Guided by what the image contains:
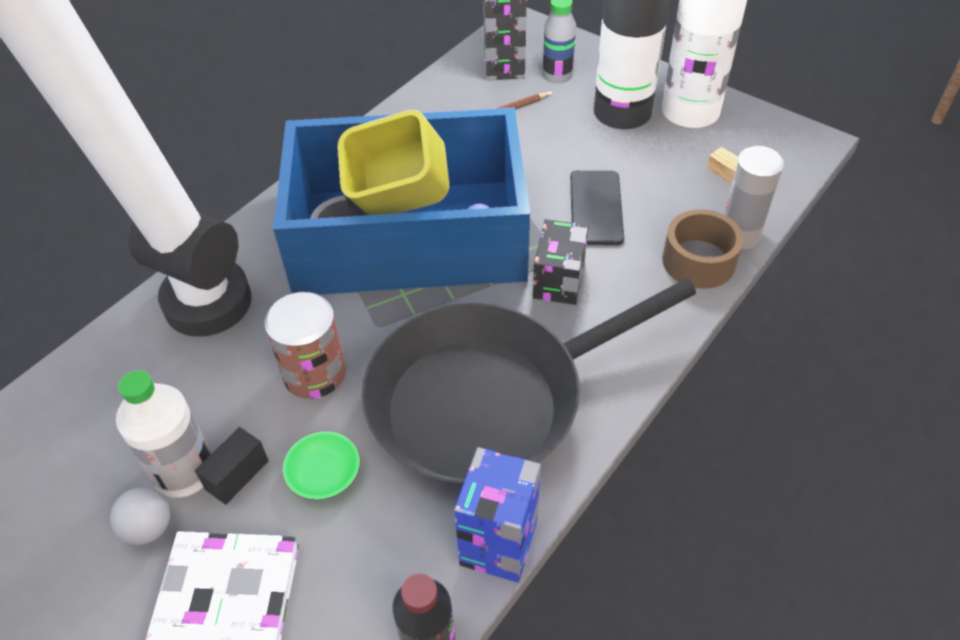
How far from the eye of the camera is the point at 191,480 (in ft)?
3.04

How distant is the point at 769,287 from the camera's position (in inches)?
76.38

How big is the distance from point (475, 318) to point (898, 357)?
115.9cm

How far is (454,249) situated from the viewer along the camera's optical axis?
1.07 metres

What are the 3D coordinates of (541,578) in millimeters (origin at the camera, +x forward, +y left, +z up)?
(1530, -107, -449)

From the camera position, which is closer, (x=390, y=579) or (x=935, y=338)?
(x=390, y=579)

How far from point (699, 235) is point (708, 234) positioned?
0.039 ft

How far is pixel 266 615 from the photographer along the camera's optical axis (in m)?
0.84

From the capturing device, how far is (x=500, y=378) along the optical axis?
1024mm

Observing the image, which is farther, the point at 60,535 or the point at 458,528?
the point at 60,535

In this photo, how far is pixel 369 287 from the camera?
3.649 ft

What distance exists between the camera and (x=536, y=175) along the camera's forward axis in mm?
1250

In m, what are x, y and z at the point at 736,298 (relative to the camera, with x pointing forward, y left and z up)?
(1.099, -0.320, 0.027)

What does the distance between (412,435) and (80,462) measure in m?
0.37

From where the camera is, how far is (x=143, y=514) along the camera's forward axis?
87.1cm

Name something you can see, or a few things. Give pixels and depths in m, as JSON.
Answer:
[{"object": "bin", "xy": [393, 161], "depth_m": 1.095}, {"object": "bowl", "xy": [321, 465], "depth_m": 0.956}]

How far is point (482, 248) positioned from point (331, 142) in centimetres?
26.6

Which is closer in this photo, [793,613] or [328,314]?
[328,314]
